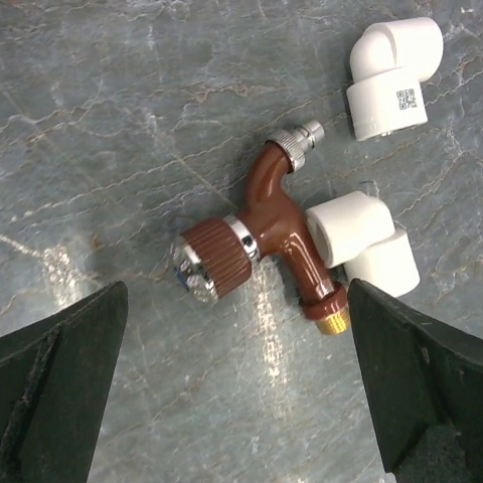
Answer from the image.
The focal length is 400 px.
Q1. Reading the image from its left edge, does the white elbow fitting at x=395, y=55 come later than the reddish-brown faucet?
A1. Yes.

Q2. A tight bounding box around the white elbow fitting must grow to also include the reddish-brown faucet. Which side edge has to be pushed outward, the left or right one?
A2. Left.

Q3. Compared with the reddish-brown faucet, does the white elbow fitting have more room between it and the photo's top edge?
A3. No.

